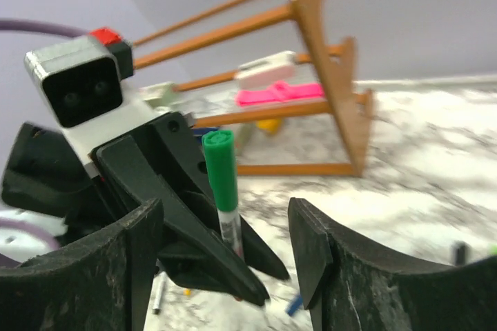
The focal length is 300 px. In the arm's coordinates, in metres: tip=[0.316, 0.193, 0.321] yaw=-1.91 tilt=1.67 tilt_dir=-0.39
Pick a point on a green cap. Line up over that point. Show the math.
Green cap: at (217, 141)
Where the gripper would land: (245, 225)
Offset right in the picture ≈ 0.019 m, after correcting for the viewing angle (in raw pixels, the point is left of the landing spot)
Offset up in the picture ≈ -0.006 m, after correcting for the viewing angle (in raw pixels, the point is above the landing spot)
Picture right, in the arm's axes = (cos(yaw), sin(yaw)) = (cos(-1.91), sin(-1.91)) = (-0.333, -0.943)
Picture up, in the arm's axes = (-sin(yaw), cos(yaw)) = (0.943, -0.333)
Move = offset right × picture right + offset up × picture up = 0.019 × (-0.333, -0.943) + (-0.006) × (0.943, -0.333) = (-0.012, -0.016) m
Target = tip + move = (0.316, 0.193) + (-0.012, -0.016) = (0.304, 0.177) m
Distance to move = √((-0.012)² + (-0.016)²) = 0.02000 m
Lined up to begin with (within 0.02 m)? 0.02000 ≥ 0.02, so no
